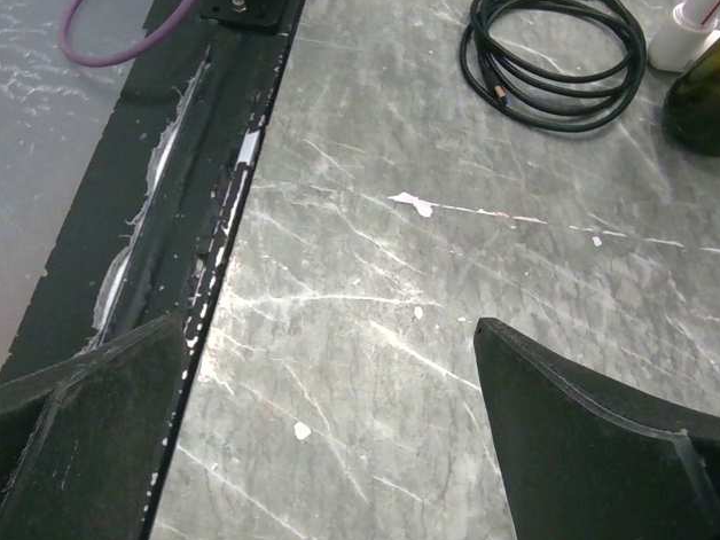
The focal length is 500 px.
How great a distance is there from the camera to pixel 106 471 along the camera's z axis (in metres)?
0.101

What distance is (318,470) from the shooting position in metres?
0.293

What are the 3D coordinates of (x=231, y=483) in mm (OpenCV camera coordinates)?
(-76, 124, 288)

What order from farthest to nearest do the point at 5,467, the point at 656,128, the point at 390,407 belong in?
the point at 656,128
the point at 390,407
the point at 5,467

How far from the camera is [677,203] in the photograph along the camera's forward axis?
1.237ft

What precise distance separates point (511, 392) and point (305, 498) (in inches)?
8.31

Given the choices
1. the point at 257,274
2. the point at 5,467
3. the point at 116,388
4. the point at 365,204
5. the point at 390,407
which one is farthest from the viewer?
the point at 365,204

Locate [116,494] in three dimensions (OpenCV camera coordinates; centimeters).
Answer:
(-5.3, 4.9, 10.6)

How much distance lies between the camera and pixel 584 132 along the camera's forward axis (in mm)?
399

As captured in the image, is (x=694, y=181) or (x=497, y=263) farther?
(x=694, y=181)

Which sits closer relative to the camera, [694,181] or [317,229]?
[317,229]

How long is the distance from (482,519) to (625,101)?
0.330 m

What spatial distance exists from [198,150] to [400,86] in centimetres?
17.1

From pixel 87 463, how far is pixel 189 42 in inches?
15.84

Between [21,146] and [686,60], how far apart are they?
52.9cm

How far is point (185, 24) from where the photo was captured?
422 millimetres

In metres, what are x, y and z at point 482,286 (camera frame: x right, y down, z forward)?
(0.083, 0.011, 0.344)

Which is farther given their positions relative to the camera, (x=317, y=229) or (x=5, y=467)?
(x=317, y=229)

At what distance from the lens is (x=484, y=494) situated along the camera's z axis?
11.50 inches

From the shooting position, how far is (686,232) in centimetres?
36.8

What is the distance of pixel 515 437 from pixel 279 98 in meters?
0.351

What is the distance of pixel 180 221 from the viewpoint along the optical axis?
1.151ft

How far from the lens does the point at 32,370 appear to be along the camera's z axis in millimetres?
303
